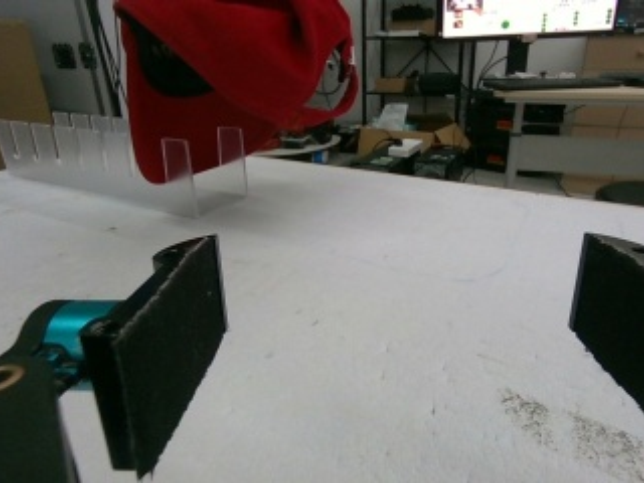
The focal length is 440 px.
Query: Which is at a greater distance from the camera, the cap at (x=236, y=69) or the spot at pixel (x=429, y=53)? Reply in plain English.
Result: I'd go with the spot at pixel (x=429, y=53).
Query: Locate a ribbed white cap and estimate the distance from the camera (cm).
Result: There isn't a ribbed white cap in this view.
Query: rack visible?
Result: Yes
